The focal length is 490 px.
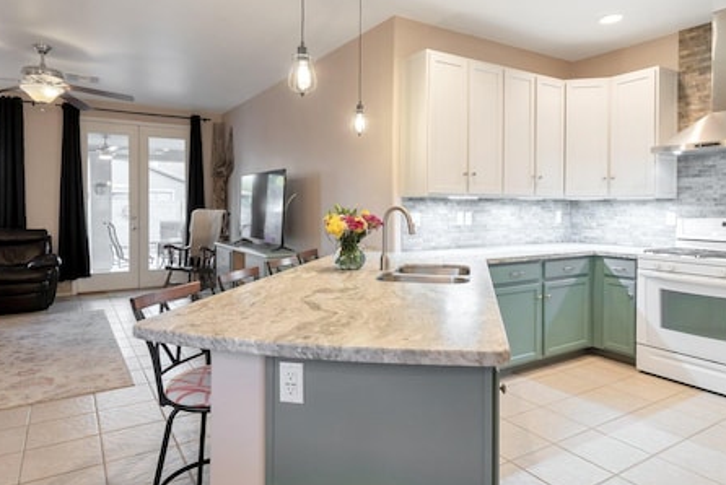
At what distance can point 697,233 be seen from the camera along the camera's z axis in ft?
13.1

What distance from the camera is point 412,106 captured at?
3.81m

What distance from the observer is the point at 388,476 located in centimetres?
135

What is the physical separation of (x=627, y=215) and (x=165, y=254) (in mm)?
6676

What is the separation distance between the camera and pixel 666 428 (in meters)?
2.89

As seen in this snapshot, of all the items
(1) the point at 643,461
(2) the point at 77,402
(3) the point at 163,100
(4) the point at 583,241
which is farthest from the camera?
(3) the point at 163,100

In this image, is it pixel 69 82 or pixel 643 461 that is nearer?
pixel 643 461

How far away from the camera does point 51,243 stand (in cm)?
687

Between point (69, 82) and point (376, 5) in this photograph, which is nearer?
point (376, 5)

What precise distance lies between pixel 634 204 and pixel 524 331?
5.96 ft

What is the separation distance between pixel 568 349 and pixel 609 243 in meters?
1.36

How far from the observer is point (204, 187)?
8.12m

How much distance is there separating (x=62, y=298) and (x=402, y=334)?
7.11 meters

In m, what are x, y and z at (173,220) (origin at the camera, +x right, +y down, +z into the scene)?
(-3.11, -0.36, 8.06)

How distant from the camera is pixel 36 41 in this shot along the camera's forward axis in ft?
15.2

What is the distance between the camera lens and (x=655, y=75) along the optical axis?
4.02 metres

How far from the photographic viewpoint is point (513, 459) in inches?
100

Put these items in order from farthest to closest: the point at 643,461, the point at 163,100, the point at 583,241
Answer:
1. the point at 163,100
2. the point at 583,241
3. the point at 643,461

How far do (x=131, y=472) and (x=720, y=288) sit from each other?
3767 millimetres

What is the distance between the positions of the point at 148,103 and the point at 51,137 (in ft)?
4.66

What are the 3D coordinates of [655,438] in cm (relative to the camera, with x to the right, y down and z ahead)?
(166, 111, 277)

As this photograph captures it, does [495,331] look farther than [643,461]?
No

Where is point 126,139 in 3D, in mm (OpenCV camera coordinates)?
(-3665, -1603, 7612)
